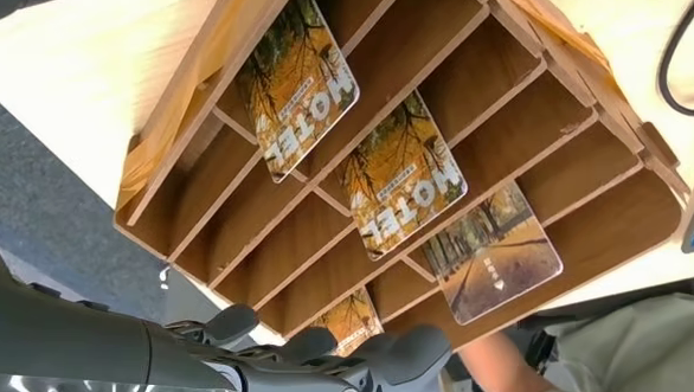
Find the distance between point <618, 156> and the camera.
18.7 centimetres
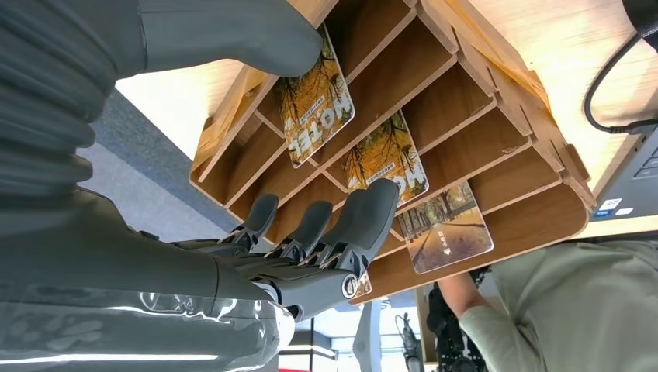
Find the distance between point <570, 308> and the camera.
63.4 centimetres
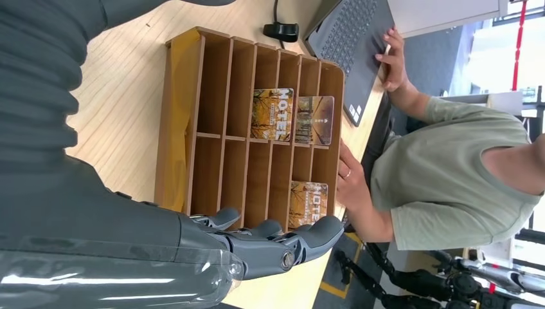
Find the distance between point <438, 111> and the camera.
88.9 centimetres
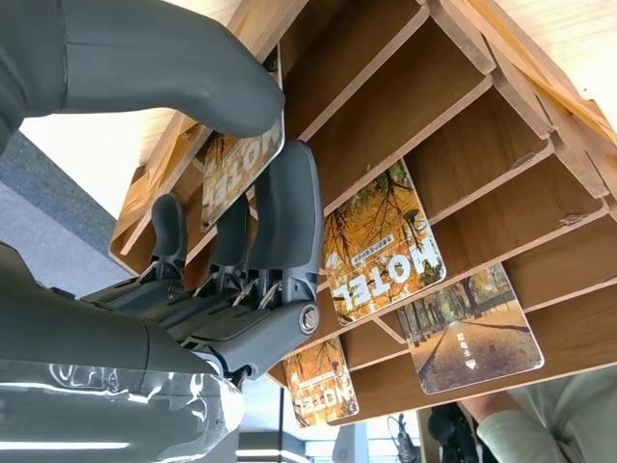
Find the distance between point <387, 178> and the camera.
15.9 centimetres
